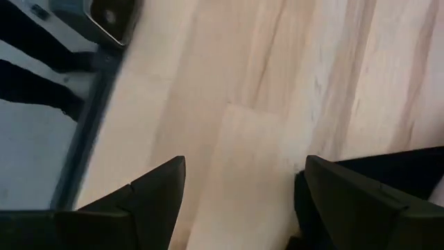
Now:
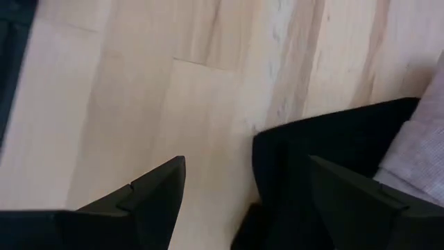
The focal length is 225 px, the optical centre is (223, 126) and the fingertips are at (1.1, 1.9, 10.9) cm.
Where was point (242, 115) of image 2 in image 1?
[285, 154]
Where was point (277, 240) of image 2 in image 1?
out of view
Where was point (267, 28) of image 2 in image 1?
[310, 78]
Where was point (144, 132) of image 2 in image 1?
[199, 166]
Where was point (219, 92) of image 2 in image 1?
[265, 133]
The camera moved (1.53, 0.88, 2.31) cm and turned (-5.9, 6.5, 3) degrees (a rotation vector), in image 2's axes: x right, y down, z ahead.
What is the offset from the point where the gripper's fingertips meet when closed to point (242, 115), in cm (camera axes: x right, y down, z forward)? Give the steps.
Same point in image 1: (285, 154)
Lens distortion: small
Without the rotation = (285, 154) rotated by (5.9, -6.5, -3) degrees = (259, 128)
Disparity in x = 259 - 242 = 17 px
Pixels from centre = 259 - 223 = 36 px
Depth = (focal length * move right - pixels from centre * move ahead) / disparity = (225 * 1.53 - 36 * 2.31) / 17 = (344.25 - 83.16) / 17 = 261.09 / 17 = 15.4 cm
Right of the camera = (x - centre x) * depth / focal length = (242 - 223) * 15.4 / 225 = 1.3 cm
Down from the camera = (y - centre y) * depth / focal length = (115 - 126) * 15.4 / 225 = -0.8 cm
From the fingertips = (right, down, depth) - fingertips = (1.3, -0.8, 15.4) - (1.1, 1.9, 10.9) = (0.2, -2.7, 4.5) cm
Between the fingers? no
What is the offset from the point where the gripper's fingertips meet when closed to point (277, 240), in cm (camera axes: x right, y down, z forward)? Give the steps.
Same point in image 1: out of view, so can't triangulate
Estimated depth: about 13.2 cm
Right of the camera = (x - centre x) * depth / focal length = (277 - 223) * 13.2 / 225 = 3.2 cm
Down from the camera = (y - centre y) * depth / focal length = (240 - 126) * 13.2 / 225 = 6.7 cm
From the fingertips = (right, down, depth) - fingertips = (3.2, 6.7, 13.2) - (1.1, 1.9, 10.9) = (2.1, 4.8, 2.3) cm
Between the fingers? no
